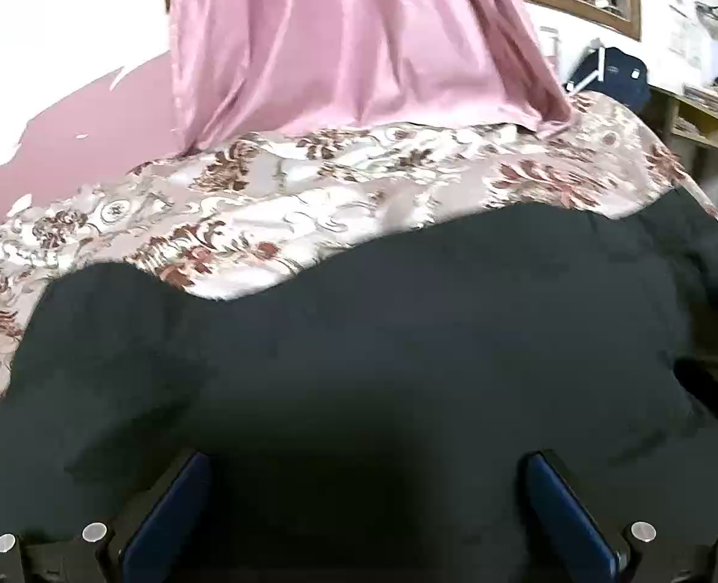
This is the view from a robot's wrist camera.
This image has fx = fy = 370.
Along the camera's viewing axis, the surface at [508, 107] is 96cm out.
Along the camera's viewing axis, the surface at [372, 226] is 42cm out.
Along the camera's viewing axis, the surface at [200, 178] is 67cm out.
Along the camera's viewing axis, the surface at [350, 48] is 88cm out.
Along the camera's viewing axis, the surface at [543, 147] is 81cm out.
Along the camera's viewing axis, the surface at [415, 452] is 11cm out.
